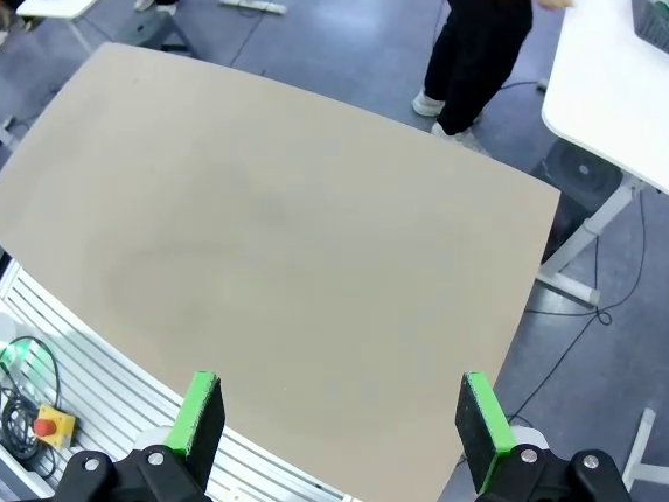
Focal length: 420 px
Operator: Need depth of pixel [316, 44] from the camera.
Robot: In camera coordinates, pixel [316, 44] has a depth of 2.06 m.
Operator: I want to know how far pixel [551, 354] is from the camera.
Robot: Pixel [551, 354] is at a depth of 1.39 m.
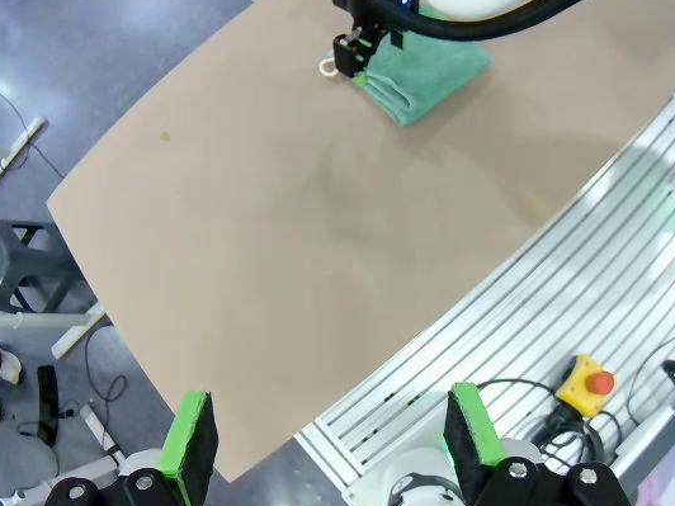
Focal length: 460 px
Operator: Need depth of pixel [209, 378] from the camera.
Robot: In camera coordinates, pixel [209, 378] has a depth of 0.64 m.
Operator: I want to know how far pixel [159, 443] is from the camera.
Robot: Pixel [159, 443] is at a depth of 1.52 m.
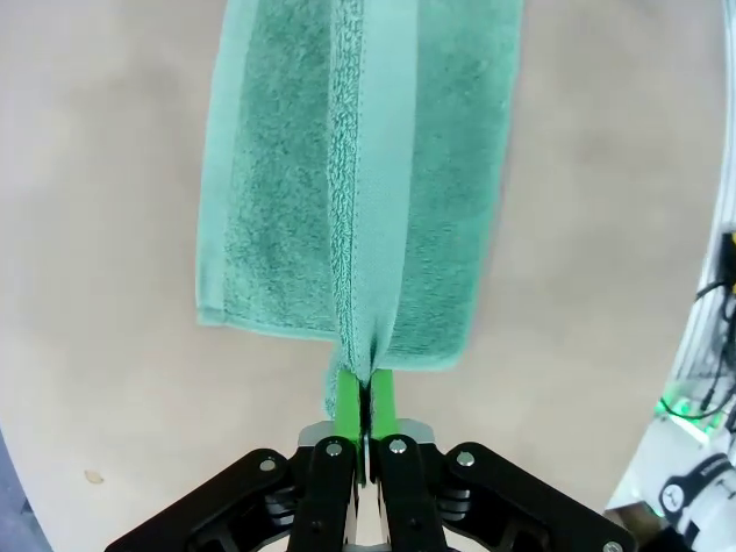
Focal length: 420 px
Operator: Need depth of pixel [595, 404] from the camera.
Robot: In camera coordinates, pixel [595, 404] has a depth of 0.30 m.
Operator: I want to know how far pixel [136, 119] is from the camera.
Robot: Pixel [136, 119] is at a depth of 0.21 m.
